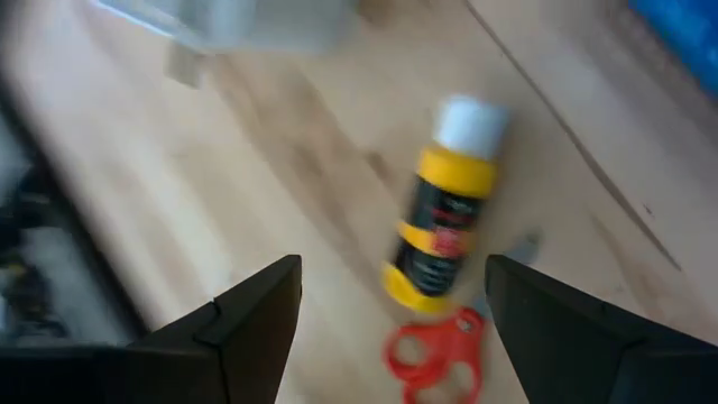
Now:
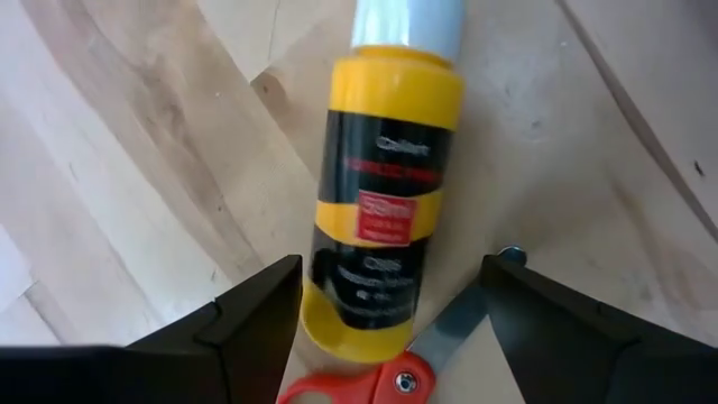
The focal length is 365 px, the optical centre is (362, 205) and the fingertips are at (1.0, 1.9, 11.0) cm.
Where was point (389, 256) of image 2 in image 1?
[445, 260]
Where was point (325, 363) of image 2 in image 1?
[411, 319]
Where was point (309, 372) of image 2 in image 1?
[401, 324]
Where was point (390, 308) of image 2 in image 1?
[442, 287]
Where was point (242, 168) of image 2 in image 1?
[359, 204]
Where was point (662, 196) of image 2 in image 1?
[623, 226]
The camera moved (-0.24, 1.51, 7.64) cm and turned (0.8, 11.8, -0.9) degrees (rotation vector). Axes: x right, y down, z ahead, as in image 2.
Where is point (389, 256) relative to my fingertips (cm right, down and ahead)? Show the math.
Match in image 1: (445, 260)
Lens distortion: small, but the point shifts too little to triangulate reliably
Estimated depth ≈ 8.6 cm
Right of the camera = (x − centre x) × depth ÷ focal length = (389 − 362) × 8.6 ÷ 365 = 0.6 cm
Down from the camera = (y − centre y) × depth ÷ focal length = (256 − 205) × 8.6 ÷ 365 = 1.2 cm
From the fingertips = (right, down, depth) − fingertips = (0.6, 1.2, 8.6) − (1.0, 1.9, 11.0) = (-0.4, -0.7, -2.4) cm
Between the fingers? maybe
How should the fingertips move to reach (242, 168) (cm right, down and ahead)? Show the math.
Match in image 1: (359, 204)
Lens distortion: small
Without the rotation = (359, 204) rotated by (-0.8, -11.8, 0.9) degrees = (283, 209)
Disparity in x = 283 − 242 = 41 px
Pixels from centre = 283 − 362 = -79 px
Depth = (focal length × move right − pixels from centre × move ahead) ÷ disparity = (365 × (-0.24) − (-79) × 7.64) ÷ 41 = (-87.6 − (-603.56)) ÷ 41 = 515.96 ÷ 41 = 12.6 cm
Right of the camera = (x − centre x) × depth ÷ focal length = (242 − 362) × 12.6 ÷ 365 = -4.1 cm
Down from the camera = (y − centre y) × depth ÷ focal length = (168 − 205) × 12.6 ÷ 365 = -1.3 cm
From the fingertips = (right, down, depth) − fingertips = (-4.1, -1.3, 12.6) − (1.0, 1.9, 11.0) = (-5.1, -3.2, 1.6) cm
Between the fingers? no
